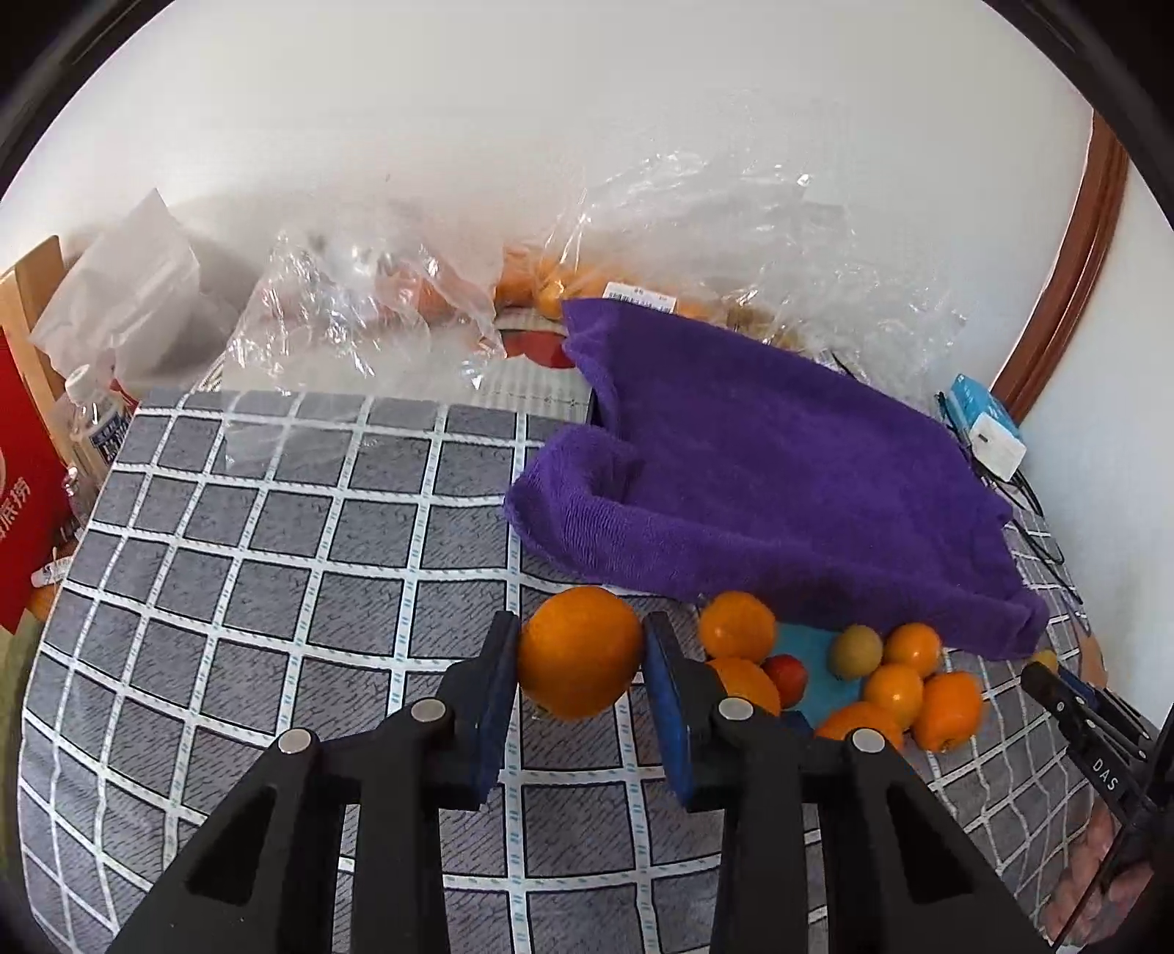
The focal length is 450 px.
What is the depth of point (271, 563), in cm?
16.1
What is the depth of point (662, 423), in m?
0.266
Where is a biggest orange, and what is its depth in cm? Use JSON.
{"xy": [580, 650], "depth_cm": 10.1}
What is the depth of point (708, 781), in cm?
6.4
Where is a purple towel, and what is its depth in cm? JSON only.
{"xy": [735, 465], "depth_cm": 25.4}
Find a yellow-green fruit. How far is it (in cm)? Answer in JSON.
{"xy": [858, 650], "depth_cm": 16.9}
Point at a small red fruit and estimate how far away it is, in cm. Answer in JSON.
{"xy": [789, 674], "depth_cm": 15.8}
